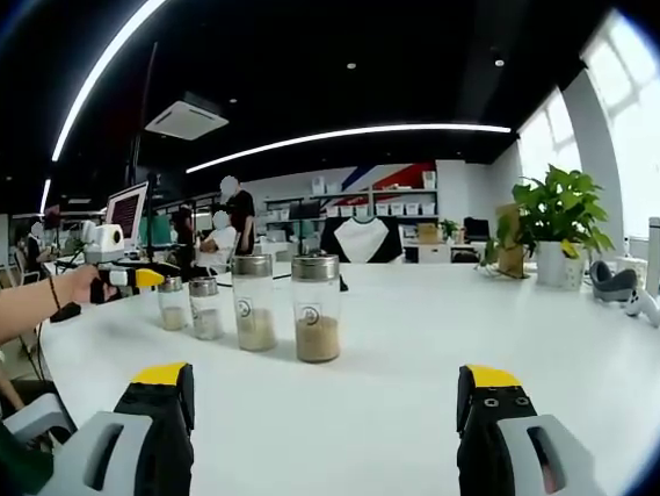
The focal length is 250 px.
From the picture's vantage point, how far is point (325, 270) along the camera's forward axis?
10.20 inches

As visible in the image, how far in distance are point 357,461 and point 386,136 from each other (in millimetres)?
4765

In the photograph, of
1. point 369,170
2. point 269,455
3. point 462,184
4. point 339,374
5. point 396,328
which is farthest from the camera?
point 369,170

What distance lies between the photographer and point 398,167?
4.77 meters

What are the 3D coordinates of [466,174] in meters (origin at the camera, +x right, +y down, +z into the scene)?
(2.750, -1.494, 4.273)

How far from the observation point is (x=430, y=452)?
0.11 m

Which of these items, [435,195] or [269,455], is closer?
[269,455]

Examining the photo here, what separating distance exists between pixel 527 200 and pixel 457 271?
38.8cm

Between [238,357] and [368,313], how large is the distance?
9.90 inches

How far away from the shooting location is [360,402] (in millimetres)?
186

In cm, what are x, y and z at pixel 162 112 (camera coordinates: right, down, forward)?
(-200.4, -168.1, 215.0)

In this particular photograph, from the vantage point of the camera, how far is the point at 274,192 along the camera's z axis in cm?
524.4

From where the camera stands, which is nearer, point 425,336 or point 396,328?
point 425,336

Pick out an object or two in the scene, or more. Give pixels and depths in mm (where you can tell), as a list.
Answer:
- potted plant (553, 217)
- white table (421, 364): 245 mm

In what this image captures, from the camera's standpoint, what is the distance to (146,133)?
2.66 m

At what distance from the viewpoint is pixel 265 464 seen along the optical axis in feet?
0.37

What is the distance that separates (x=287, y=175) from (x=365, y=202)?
181.4 centimetres

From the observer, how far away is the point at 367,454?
122 mm
